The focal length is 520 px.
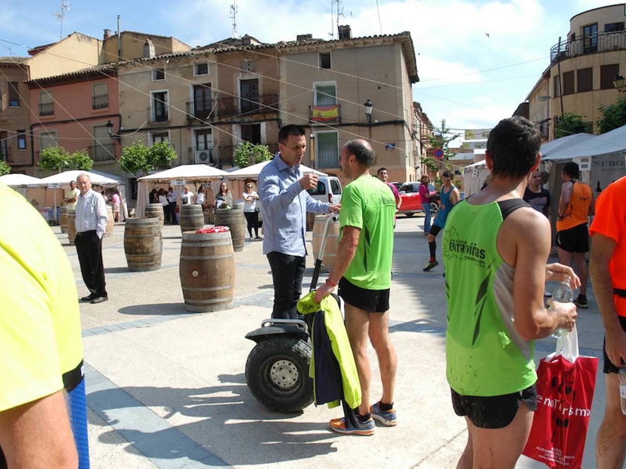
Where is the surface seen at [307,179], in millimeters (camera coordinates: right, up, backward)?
(-43, 392, -3699)

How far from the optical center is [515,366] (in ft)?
6.39

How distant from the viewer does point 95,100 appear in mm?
35996

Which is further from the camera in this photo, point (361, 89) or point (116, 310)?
point (361, 89)

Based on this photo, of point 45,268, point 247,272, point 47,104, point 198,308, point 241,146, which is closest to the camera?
point 45,268

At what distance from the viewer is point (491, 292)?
1949 mm

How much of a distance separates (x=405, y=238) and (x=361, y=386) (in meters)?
12.0

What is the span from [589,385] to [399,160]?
96.4 ft

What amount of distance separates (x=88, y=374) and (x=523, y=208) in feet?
13.1

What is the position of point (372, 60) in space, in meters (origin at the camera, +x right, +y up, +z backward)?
(3.47, 10.23, -30.83)

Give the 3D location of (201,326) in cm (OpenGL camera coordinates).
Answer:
(-128, -107, -602)

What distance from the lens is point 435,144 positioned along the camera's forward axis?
42535 mm

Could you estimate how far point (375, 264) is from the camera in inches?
135

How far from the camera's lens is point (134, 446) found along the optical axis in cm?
329

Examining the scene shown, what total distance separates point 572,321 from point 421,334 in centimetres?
351

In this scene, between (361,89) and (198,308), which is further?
(361,89)

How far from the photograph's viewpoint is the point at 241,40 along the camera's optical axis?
1351 inches

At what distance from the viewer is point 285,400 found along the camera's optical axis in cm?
369

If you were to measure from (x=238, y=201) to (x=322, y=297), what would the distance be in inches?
540

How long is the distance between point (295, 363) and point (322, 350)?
0.47 m

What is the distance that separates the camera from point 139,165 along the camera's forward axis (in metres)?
31.5

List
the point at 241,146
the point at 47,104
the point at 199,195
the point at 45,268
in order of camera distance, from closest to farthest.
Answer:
the point at 45,268, the point at 199,195, the point at 241,146, the point at 47,104
